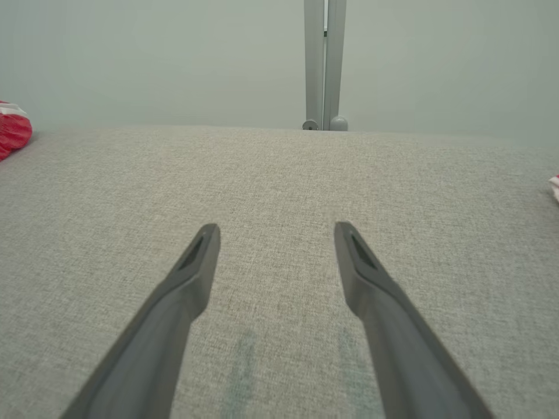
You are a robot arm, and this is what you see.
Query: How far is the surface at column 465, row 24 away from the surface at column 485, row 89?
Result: Approximately 12.8 cm.
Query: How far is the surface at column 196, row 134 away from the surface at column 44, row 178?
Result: Approximately 16.6 cm.
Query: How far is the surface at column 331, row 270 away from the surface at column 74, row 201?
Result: Approximately 22.6 cm.
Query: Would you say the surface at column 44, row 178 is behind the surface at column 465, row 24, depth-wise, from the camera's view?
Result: no
